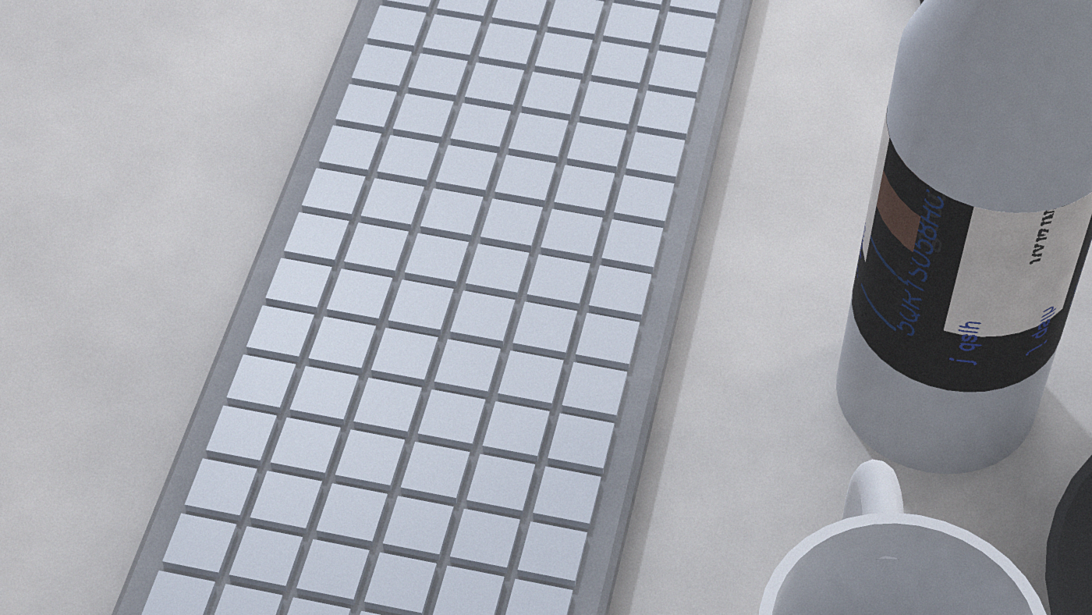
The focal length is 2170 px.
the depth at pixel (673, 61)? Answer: That's 71.6 cm.
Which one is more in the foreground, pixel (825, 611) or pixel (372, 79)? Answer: Going with pixel (825, 611).
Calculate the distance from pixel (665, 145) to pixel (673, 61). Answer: Somewhere around 3.8 cm.
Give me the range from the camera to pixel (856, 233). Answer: Somewhere near 69.2 cm.
